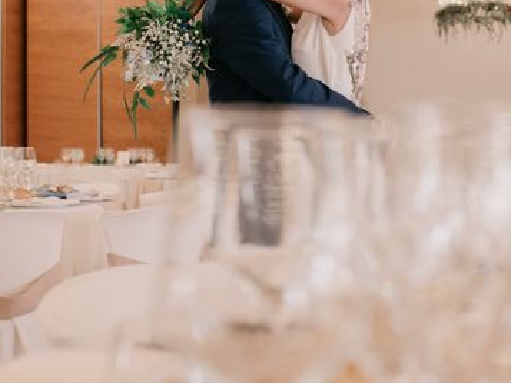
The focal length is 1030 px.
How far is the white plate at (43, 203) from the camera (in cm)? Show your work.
Edges: (8, 203), (80, 203)
True span: about 34.0 cm
Span in the image = 80 - 8 = 72 px
Depth = focal length * true span / span in the image = 1030 * 34.0 / 72 = 486.4 cm
